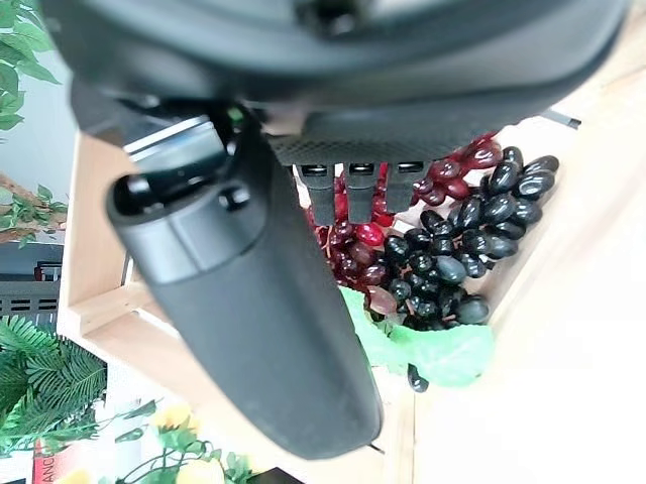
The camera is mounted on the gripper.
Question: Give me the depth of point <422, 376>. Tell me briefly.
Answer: Point <422, 376> appears at a camera distance of 8.8 in.

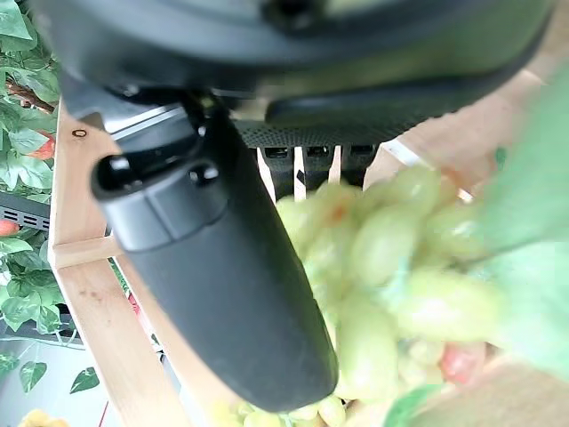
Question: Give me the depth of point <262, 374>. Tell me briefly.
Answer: Point <262, 374> appears at a camera distance of 2.9 in.

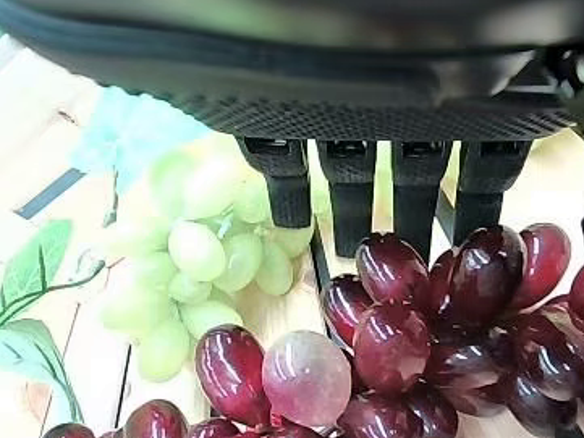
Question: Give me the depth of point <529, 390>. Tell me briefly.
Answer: Point <529, 390> appears at a camera distance of 4.2 in.

